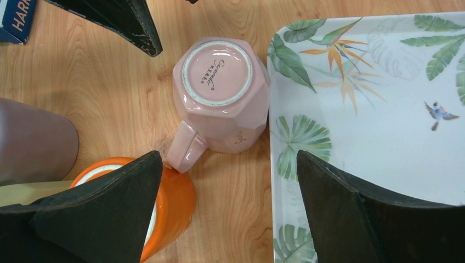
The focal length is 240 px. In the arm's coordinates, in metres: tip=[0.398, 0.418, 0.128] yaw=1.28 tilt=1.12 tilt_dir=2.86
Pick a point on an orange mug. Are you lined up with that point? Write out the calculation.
Orange mug: pixel (176, 197)
Spot straight below the gripper: (227, 171)
Offset right in the picture ≈ -0.039 m
Offset up in the picture ≈ -0.025 m
Picture right, in the arm's axes = (cos(yaw), sin(yaw)) = (cos(1.28), sin(1.28)) = (0.287, 0.958)
Picture up, in the arm's axes = (-sin(yaw), cos(yaw)) = (-0.958, 0.287)
Move = offset right × picture right + offset up × picture up = -0.039 × (0.287, 0.958) + (-0.025) × (-0.958, 0.287) = (0.013, -0.045) m
Target = tip + move = (0.398, 0.418) + (0.013, -0.045) = (0.411, 0.373) m
Distance to move = √(0.013² + (-0.045)²) = 0.047 m
Lined up (within 0.02 m)? 0.047 ≥ 0.02, so no
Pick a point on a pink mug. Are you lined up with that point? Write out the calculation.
Pink mug: pixel (220, 74)
Spot straight below the gripper: (227, 171)
Offset right in the picture ≈ 0.000 m
Offset up in the picture ≈ 0.056 m
Picture right, in the arm's axes = (cos(yaw), sin(yaw)) = (cos(1.28), sin(1.28)) = (0.287, 0.958)
Picture up, in the arm's axes = (-sin(yaw), cos(yaw)) = (-0.958, 0.287)
Move = offset right × picture right + offset up × picture up = 0.000 × (0.287, 0.958) + 0.056 × (-0.958, 0.287) = (-0.054, 0.016) m
Target = tip + move = (0.398, 0.418) + (-0.054, 0.016) = (0.344, 0.434) m
Distance to move = √((-0.054)² + 0.016²) = 0.056 m
Lined up (within 0.02 m)? 0.056 ≥ 0.02, so no
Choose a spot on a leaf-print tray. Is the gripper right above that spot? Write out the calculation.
Leaf-print tray: pixel (367, 72)
Spot straight below the gripper: (227, 171)
Offset right in the picture ≈ 0.155 m
Offset up in the picture ≈ 0.106 m
Picture right, in the arm's axes = (cos(yaw), sin(yaw)) = (cos(1.28), sin(1.28)) = (0.287, 0.958)
Picture up, in the arm's axes = (-sin(yaw), cos(yaw)) = (-0.958, 0.287)
Move = offset right × picture right + offset up × picture up = 0.155 × (0.287, 0.958) + 0.106 × (-0.958, 0.287) = (-0.057, 0.179) m
Target = tip + move = (0.398, 0.418) + (-0.057, 0.179) = (0.341, 0.597) m
Distance to move = √((-0.057)² + 0.179²) = 0.188 m
Lined up (within 0.02 m)? 0.188 ≥ 0.02, so no
